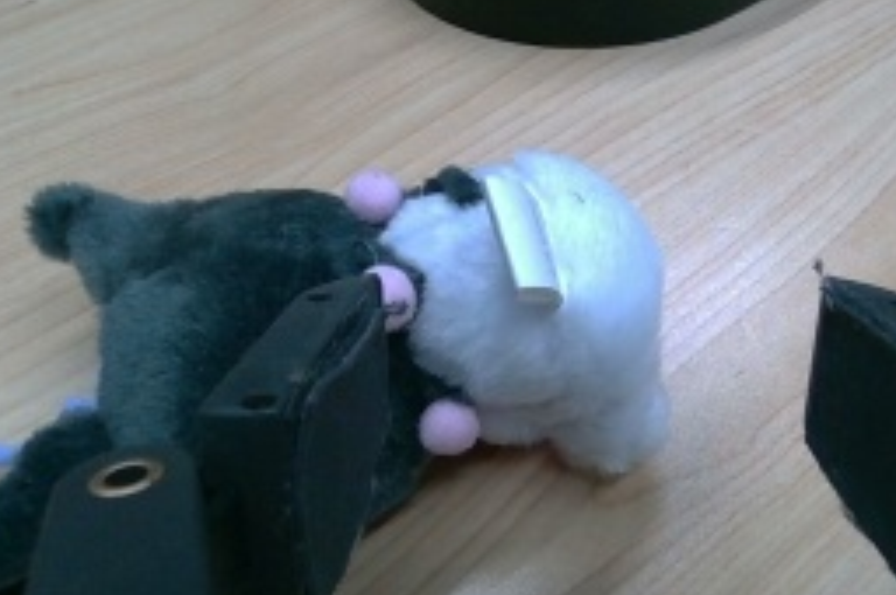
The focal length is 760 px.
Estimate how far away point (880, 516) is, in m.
0.083
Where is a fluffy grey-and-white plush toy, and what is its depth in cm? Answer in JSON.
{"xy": [488, 302], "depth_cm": 11.9}
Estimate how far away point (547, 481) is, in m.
0.151
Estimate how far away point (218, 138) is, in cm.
22.5
